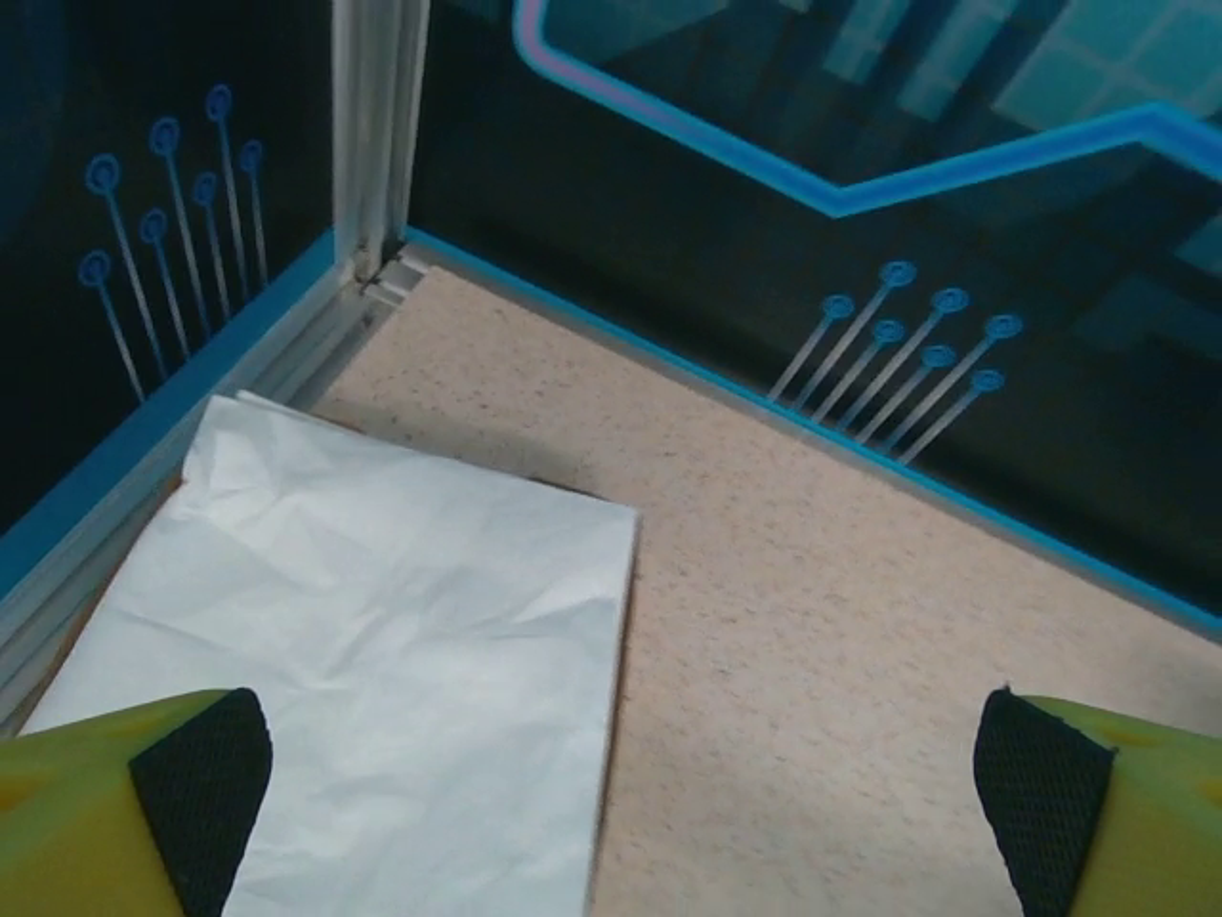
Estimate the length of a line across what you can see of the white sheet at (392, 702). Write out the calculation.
Real size: about 20.2 cm
Edges: (96, 615), (603, 764)
Apparent size = sqrt((603 - 96)^2 + (764 - 615)^2) = 528 px
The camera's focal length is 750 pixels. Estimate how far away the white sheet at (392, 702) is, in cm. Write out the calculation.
Depth = focal length * real size / apparent size = 750 * 20.2 / 528 = 28.7 cm
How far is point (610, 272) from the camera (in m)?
0.524
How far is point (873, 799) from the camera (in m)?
0.391
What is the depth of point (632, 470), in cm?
46.7
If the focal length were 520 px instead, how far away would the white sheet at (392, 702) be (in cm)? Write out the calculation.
Depth = focal length * real size / apparent size = 520 * 20.2 / 528 = 19.9 cm
